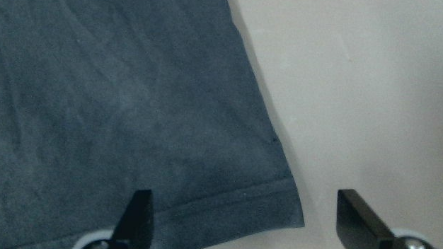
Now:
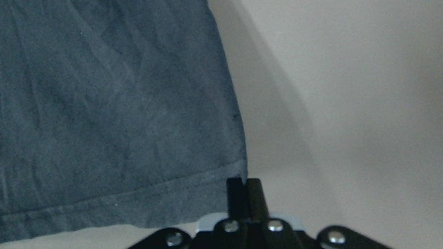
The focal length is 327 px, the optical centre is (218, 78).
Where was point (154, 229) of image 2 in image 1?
out of view
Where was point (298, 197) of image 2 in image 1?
out of view
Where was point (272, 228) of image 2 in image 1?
on the gripper
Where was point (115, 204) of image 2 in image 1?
out of view
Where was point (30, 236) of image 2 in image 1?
out of view
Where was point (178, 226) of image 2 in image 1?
out of view
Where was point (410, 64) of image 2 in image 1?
out of view
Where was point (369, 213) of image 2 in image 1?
out of view
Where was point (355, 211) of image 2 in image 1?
out of view
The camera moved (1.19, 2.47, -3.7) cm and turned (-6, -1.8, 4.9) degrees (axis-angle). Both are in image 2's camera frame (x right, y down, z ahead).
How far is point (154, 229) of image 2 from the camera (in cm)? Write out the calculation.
In image 1: out of view, so can't triangulate
Depth ≈ 20.9 cm
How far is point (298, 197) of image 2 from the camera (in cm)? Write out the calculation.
In image 1: out of view, so can't triangulate
Depth ≈ 20.8 cm
